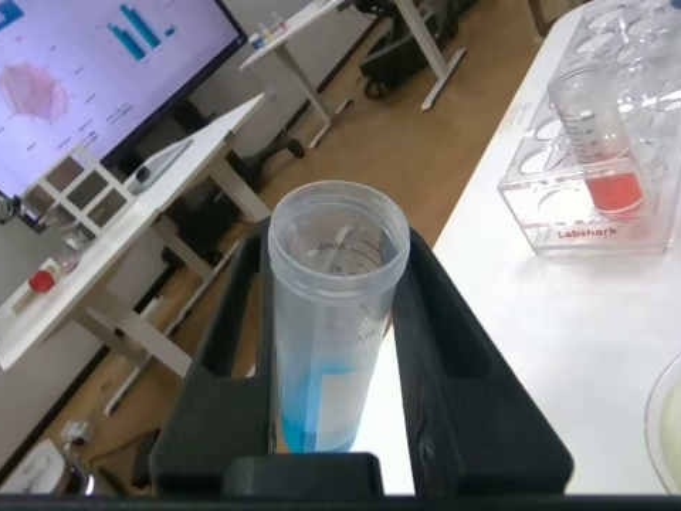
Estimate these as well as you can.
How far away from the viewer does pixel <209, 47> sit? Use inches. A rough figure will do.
The depth is 114 in.
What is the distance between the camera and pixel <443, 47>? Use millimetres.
I'd estimate 2995 mm.
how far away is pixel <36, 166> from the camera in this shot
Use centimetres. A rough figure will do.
Its depth is about 224 cm.
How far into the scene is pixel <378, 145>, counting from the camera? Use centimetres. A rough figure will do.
Maybe 254 cm.
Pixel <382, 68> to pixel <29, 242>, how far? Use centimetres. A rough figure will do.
They're about 236 cm apart.
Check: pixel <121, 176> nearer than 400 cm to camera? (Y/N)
Y
